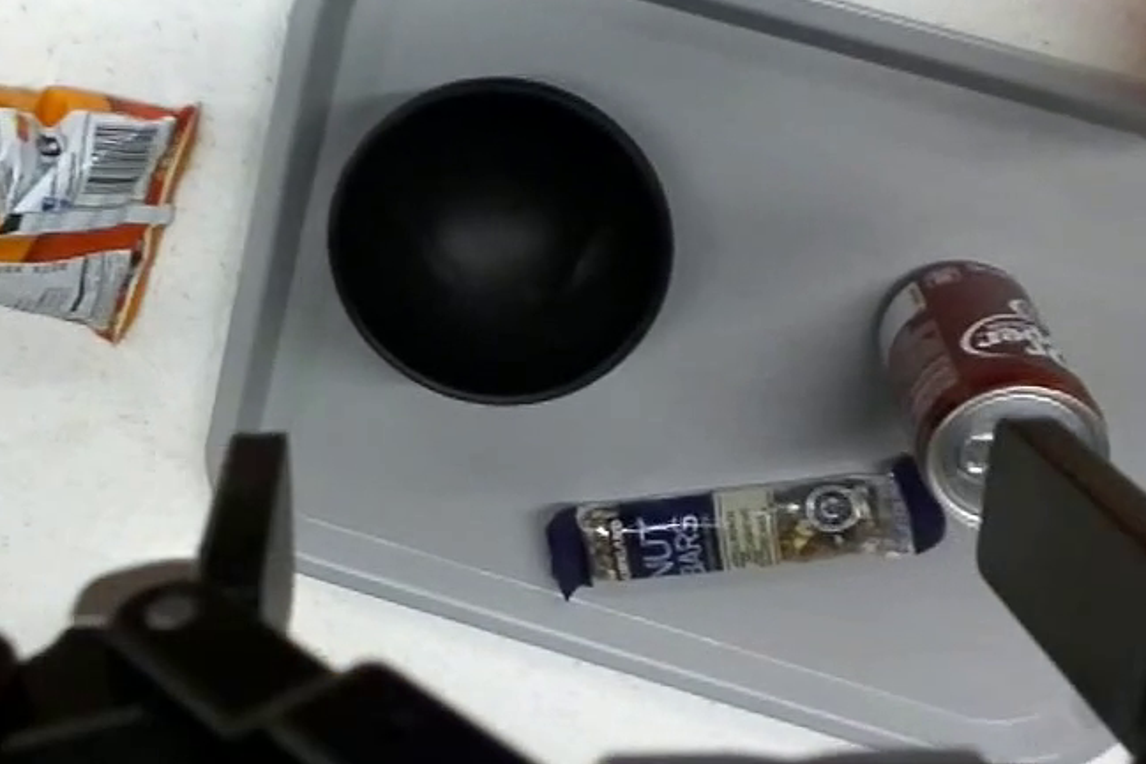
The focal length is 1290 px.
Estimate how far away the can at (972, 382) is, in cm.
41.4
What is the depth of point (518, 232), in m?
0.50
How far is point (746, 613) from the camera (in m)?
0.57
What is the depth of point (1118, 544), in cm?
12.9
